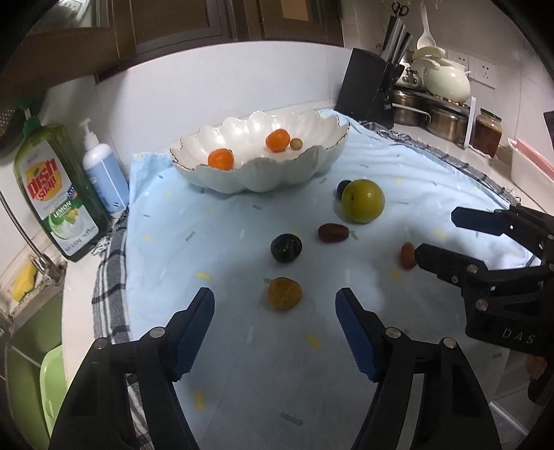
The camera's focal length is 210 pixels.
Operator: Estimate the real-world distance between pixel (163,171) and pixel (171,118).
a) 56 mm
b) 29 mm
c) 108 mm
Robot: c
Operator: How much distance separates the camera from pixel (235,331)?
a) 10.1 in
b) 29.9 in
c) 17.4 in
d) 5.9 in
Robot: d
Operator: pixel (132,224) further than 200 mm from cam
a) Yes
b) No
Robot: a
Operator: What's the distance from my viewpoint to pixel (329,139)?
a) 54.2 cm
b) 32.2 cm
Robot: b
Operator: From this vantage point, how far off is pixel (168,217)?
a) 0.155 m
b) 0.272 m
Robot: b
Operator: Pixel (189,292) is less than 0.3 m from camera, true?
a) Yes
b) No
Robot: a
